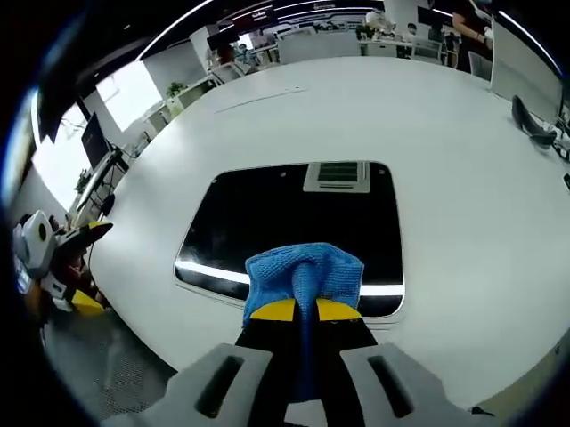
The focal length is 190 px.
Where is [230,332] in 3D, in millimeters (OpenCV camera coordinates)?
(-56, 101, 132)

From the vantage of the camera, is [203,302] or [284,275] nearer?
[284,275]

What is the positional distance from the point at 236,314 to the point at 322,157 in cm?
20.0

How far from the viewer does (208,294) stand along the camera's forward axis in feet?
0.509

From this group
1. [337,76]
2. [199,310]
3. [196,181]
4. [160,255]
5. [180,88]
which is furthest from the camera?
[180,88]

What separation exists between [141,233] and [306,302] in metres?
0.313

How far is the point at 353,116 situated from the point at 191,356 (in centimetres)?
39.0

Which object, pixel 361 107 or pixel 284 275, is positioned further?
pixel 361 107

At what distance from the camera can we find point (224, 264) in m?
0.166

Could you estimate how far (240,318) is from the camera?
138mm

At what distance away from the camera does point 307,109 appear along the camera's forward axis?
321mm

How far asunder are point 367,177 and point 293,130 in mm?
162

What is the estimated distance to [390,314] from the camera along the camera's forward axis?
0.106 metres

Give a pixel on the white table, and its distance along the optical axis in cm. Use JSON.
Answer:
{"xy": [428, 160], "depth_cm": 18.1}

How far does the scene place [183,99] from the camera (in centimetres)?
283.1

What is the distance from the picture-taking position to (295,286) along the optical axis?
0.108 m

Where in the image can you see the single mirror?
(295, 227)

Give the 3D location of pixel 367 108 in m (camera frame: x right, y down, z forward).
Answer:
(0.131, -0.195, 0.280)

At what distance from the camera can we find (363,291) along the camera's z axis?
0.401ft
